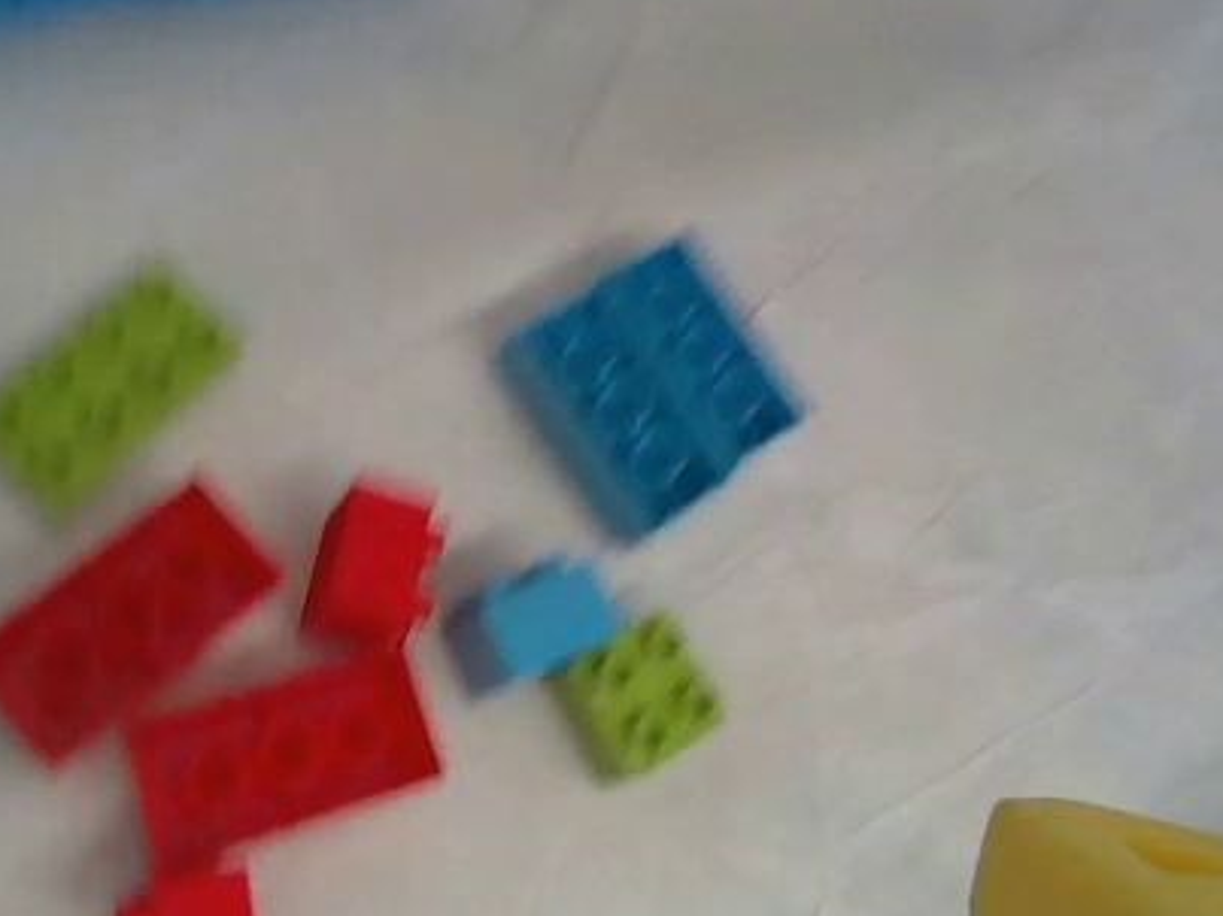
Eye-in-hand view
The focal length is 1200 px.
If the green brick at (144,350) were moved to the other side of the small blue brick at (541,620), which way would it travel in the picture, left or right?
right
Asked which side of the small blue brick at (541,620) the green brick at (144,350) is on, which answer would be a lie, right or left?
right
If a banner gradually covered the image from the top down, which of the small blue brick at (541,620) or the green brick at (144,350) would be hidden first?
the green brick
